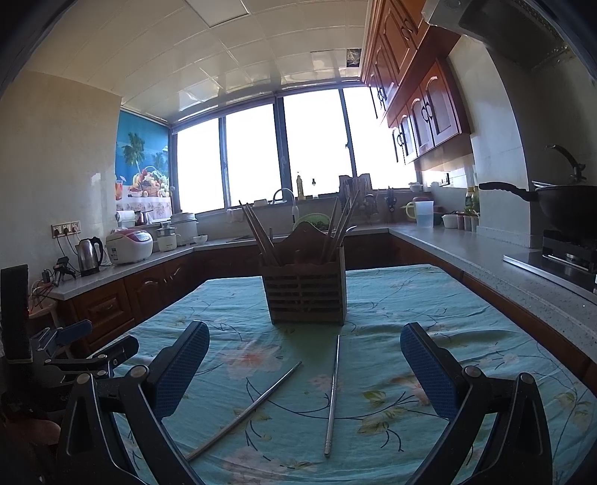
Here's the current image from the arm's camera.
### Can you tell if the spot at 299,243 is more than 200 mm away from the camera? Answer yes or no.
Yes.

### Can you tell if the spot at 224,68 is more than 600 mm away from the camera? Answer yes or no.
Yes.

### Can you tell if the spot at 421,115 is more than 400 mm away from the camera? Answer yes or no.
Yes.

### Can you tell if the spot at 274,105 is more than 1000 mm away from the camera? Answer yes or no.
Yes.

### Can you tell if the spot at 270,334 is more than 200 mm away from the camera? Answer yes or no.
Yes.

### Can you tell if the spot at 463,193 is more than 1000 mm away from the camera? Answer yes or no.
Yes.

